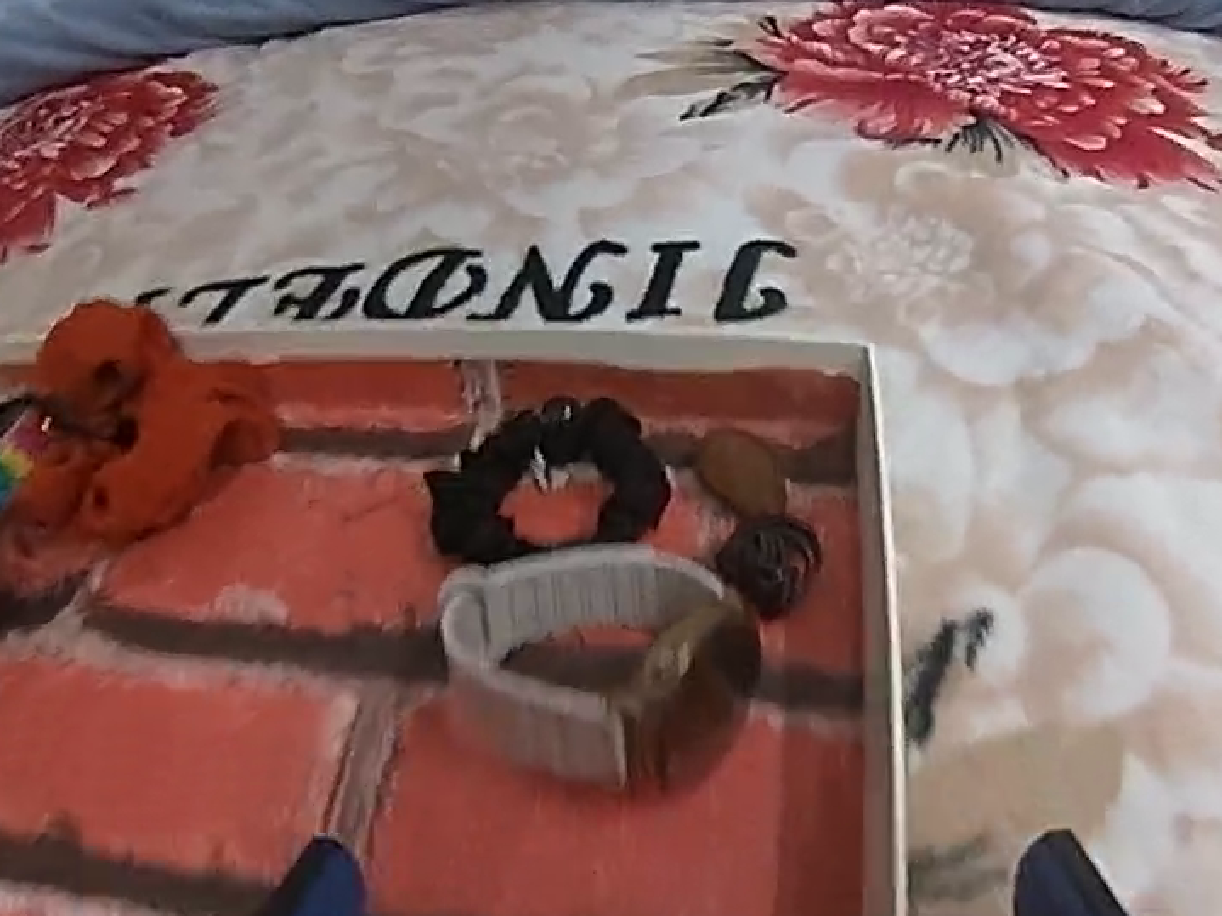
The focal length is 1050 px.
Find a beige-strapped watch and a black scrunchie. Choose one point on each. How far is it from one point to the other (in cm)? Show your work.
Beige-strapped watch: at (658, 731), depth: about 21.9 cm
Black scrunchie: at (573, 432), depth: about 30.1 cm
Offset across the image: about 7.8 cm
Depth offset = 30.1 - 21.9 = 8.2 cm
Straight-line distance = sqrt(offset across the image^2 + depth offset^2) = sqrt(7.8^2 + 8.2^2) = 11.3 cm
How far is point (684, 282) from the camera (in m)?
0.379
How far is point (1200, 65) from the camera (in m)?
0.546
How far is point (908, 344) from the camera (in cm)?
35.0
